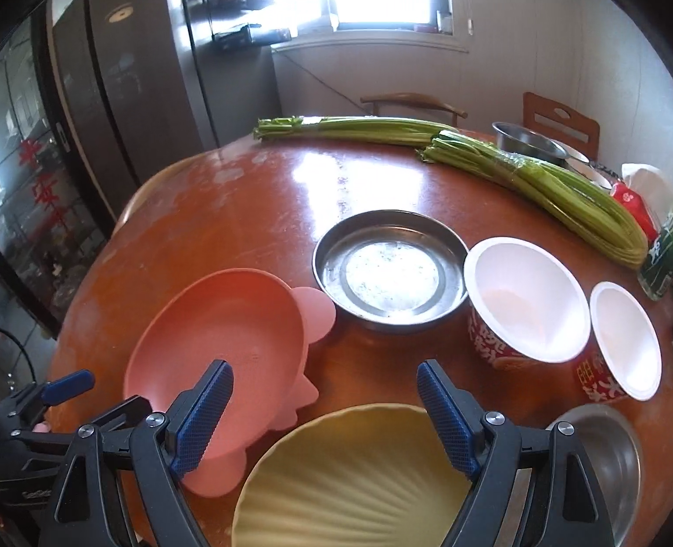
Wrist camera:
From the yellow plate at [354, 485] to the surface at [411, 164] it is 42.4 centimetres.
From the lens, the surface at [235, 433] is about 14.0 centimetres away.
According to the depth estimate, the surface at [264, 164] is 43.5 centimetres from the camera.
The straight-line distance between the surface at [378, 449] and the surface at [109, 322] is 29.4 centimetres.
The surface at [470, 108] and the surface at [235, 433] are 143.0 centimetres apart.
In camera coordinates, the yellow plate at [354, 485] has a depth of 12.1 centimetres.
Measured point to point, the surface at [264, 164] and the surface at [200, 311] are 31.9 centimetres apart.
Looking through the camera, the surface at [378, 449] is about 13.2 centimetres away.
